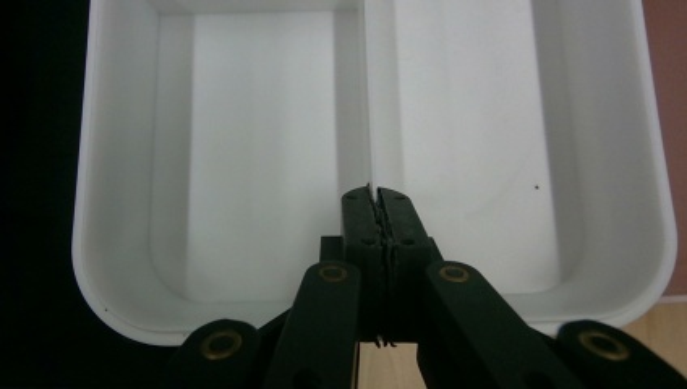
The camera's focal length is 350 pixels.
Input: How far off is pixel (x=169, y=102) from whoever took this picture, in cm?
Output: From the viewpoint of this photo, pixel (x=169, y=102) is 24.4 centimeters away.
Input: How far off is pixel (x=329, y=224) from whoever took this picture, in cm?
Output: From the viewpoint of this photo, pixel (x=329, y=224) is 23.9 centimeters away.
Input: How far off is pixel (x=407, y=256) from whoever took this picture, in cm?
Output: From the viewpoint of this photo, pixel (x=407, y=256) is 8.4 centimeters away.
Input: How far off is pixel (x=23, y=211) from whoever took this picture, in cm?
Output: From the viewpoint of this photo, pixel (x=23, y=211) is 25.7 centimeters away.
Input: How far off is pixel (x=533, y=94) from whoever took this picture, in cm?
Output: From the viewpoint of this photo, pixel (x=533, y=94) is 24.7 centimeters away.
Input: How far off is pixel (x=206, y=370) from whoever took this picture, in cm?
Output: From the viewpoint of this photo, pixel (x=206, y=370) is 5.4 centimeters away.
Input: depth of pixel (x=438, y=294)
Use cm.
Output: Relative to the camera, pixel (x=438, y=294) sits at a depth of 7.1 centimeters.
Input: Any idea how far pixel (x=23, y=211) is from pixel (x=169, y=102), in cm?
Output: The 3D distance between pixel (x=23, y=211) and pixel (x=169, y=102) comes to 13.8 centimeters.
